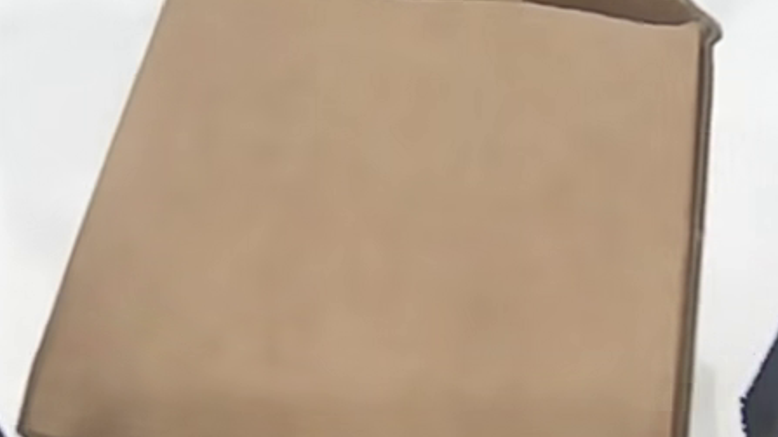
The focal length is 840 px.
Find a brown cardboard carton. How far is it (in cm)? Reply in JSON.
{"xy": [387, 263], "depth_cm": 11.7}
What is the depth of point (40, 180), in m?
0.210
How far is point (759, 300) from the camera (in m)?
0.189
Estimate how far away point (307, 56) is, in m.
0.131
